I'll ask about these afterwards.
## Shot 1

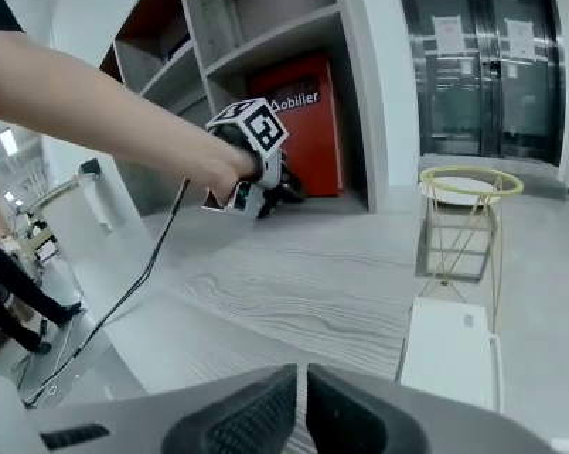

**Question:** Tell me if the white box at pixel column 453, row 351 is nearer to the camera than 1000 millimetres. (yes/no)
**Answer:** Yes

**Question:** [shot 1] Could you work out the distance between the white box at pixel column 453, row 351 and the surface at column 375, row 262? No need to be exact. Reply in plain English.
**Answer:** Roughly 556 millimetres.

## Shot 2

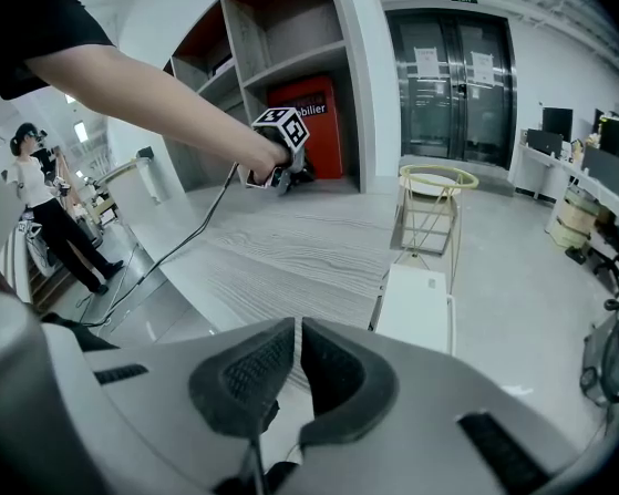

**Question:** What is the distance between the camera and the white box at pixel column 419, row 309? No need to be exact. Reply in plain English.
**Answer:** The white box at pixel column 419, row 309 sits about 569 millimetres away.

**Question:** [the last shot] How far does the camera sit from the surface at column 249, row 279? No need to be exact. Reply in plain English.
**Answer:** The surface at column 249, row 279 sits about 184 millimetres away.

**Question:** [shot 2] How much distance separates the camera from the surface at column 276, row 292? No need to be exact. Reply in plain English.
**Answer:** That's 165 millimetres.

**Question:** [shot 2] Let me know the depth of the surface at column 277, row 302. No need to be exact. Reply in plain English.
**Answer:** The surface at column 277, row 302 sits about 155 millimetres away.

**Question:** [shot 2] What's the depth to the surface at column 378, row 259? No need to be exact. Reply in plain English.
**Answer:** Somewhere near 177 millimetres.

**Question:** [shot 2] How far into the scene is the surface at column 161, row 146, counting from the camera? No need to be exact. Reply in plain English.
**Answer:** 910 millimetres, roughly.

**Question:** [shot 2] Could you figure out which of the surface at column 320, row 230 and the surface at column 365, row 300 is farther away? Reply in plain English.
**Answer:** The surface at column 320, row 230.

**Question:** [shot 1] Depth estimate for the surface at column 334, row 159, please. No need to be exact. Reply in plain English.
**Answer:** Around 388 millimetres.

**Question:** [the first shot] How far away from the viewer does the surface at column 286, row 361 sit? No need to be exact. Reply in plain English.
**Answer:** It's 129 millimetres away.

